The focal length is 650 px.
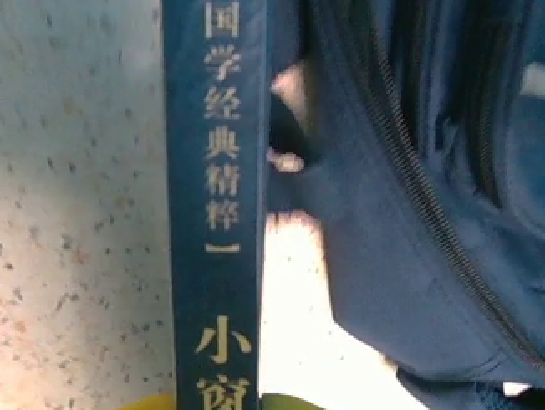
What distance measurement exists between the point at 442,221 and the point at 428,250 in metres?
0.012

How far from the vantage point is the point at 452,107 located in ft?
0.772

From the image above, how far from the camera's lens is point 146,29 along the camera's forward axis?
0.186 metres

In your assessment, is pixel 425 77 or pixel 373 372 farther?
pixel 373 372

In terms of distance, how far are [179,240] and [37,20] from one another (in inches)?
4.75

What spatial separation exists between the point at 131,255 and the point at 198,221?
0.437 feet

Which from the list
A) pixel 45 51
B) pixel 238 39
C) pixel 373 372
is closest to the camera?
pixel 238 39

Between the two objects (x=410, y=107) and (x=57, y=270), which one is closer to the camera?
(x=57, y=270)

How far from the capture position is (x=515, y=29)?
0.706ft

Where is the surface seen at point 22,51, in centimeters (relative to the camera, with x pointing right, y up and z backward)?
(-6.4, 3.9, -16.1)

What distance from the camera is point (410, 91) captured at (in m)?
0.227

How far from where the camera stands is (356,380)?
28.3 centimetres

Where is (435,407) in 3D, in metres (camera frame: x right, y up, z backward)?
(0.068, -0.085, -0.282)

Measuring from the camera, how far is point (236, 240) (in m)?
0.067

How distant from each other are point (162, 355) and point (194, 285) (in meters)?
0.148

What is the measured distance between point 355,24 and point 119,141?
0.089 metres

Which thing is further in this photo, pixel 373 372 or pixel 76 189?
pixel 373 372

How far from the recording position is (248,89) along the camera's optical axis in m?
0.062

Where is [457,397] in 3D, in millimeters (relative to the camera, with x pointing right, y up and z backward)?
(73, -76, -266)

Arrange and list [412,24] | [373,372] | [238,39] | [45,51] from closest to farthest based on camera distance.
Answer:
[238,39] < [45,51] < [412,24] < [373,372]

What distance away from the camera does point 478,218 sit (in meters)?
0.242

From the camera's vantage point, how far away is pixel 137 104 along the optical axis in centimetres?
18.7

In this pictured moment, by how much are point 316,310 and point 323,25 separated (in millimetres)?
108
